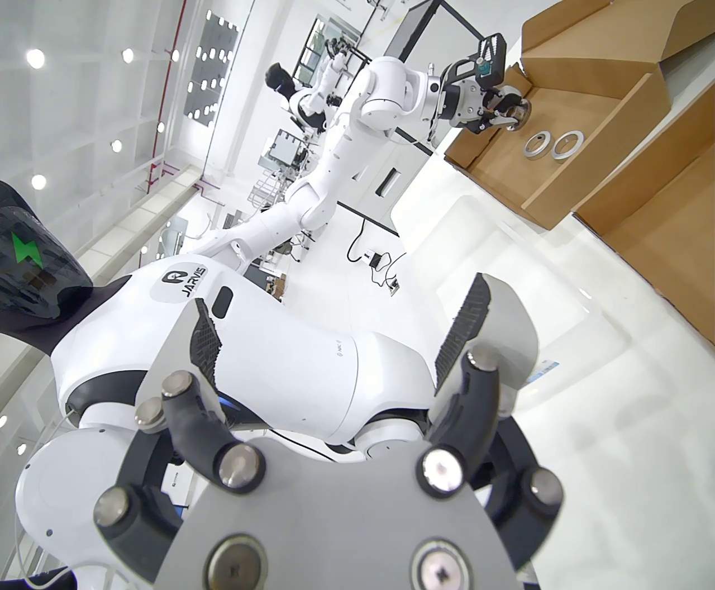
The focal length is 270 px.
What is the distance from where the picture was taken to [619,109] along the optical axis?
28.1 centimetres

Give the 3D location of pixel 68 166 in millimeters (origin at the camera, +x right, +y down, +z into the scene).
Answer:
(-4149, -1808, 3900)

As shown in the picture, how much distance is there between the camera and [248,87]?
557.8cm

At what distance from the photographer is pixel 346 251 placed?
308.9 cm

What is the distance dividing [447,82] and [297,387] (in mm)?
568

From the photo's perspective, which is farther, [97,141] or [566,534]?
[97,141]

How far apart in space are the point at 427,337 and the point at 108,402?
133.9cm

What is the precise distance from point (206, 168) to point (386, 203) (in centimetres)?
681.6

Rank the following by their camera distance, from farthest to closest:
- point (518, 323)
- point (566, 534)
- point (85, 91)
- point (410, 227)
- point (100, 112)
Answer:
point (100, 112) → point (85, 91) → point (410, 227) → point (566, 534) → point (518, 323)

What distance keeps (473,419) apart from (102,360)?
42.1 centimetres

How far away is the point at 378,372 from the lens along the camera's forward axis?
0.499 metres

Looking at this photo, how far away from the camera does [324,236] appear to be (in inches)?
161.61

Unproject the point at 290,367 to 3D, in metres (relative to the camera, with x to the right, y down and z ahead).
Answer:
(-0.085, 0.134, 0.437)

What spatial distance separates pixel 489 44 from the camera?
372 mm

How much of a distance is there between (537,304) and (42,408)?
5228 mm

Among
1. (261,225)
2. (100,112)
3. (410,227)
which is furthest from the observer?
(100,112)

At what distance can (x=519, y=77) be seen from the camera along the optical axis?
0.507 m

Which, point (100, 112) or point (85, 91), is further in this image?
point (100, 112)

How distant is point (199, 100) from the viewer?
18.720 feet

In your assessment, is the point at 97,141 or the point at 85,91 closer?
the point at 85,91

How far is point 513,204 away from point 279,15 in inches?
269.19

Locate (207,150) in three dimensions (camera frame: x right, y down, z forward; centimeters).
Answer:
(-316.7, -316.7, 627.9)

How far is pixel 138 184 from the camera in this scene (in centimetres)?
563.7
